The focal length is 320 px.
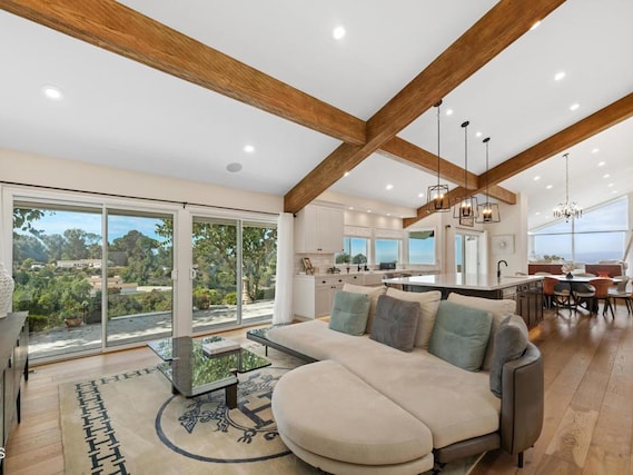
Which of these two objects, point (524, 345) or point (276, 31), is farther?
point (276, 31)

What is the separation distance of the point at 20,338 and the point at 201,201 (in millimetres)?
2965

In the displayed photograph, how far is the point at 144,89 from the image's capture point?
10.8ft

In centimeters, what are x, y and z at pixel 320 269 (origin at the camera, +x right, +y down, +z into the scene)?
(9, 72, 713)

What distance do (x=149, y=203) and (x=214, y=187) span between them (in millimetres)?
1069

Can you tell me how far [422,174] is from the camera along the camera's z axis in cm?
716

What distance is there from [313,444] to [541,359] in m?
1.57

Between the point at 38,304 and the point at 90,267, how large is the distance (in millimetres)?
681

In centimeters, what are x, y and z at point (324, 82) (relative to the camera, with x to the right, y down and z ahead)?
(9, -176, 365)

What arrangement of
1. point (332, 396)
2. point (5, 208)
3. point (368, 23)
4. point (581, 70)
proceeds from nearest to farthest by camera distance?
point (332, 396)
point (368, 23)
point (5, 208)
point (581, 70)

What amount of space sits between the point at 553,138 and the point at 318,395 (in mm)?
7052

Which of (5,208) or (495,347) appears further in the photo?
(5,208)

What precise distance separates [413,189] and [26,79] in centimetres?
708

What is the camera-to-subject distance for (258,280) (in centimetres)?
627

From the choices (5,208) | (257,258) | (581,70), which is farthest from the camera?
(257,258)

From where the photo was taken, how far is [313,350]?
10.7 feet

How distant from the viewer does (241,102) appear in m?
3.68

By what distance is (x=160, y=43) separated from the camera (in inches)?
103

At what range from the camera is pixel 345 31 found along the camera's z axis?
3.01m

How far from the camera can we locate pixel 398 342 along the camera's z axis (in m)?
3.08

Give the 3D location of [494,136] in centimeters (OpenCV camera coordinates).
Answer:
(325, -185, 588)

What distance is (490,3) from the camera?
3.04 m

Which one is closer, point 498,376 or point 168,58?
point 498,376
